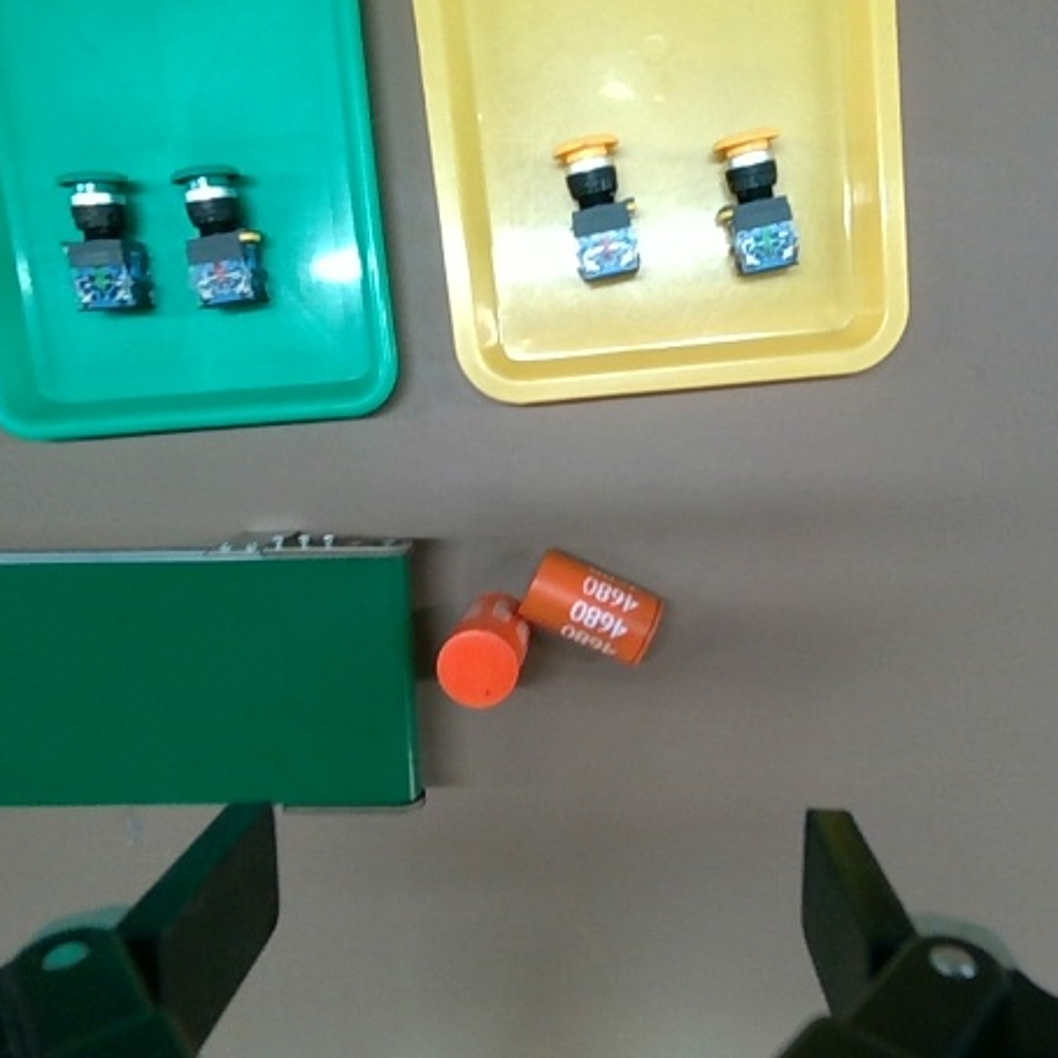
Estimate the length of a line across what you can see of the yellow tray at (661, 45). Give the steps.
Real size ≈ 26.9 cm
Edge pixels: (436, 173), (900, 153)
Apparent size = √((900 - 436)² + (173 - 153)²) = 464 px
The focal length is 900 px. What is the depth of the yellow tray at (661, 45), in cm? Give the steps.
Distance = focal length × real size / apparent size = 900 × 26.9 / 464 = 52.2 cm
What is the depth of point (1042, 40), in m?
0.520
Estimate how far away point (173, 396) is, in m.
0.559
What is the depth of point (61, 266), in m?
0.551
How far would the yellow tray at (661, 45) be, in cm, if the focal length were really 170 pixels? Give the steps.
Distance = focal length × real size / apparent size = 170 × 26.9 / 464 = 9.9 cm
